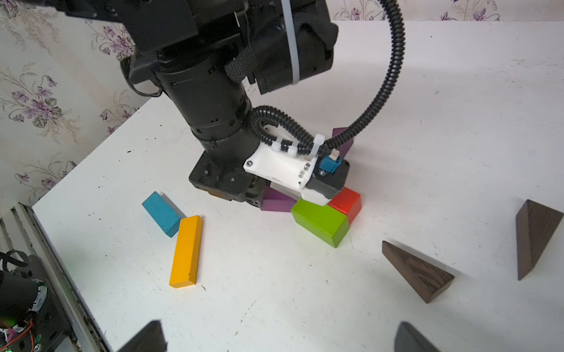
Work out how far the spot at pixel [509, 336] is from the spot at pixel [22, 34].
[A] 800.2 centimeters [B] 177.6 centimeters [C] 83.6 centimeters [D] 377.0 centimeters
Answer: [C]
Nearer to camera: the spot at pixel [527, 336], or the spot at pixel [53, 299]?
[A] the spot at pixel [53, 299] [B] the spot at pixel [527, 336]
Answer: [B]
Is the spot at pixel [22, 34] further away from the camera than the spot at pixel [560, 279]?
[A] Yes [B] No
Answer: [A]
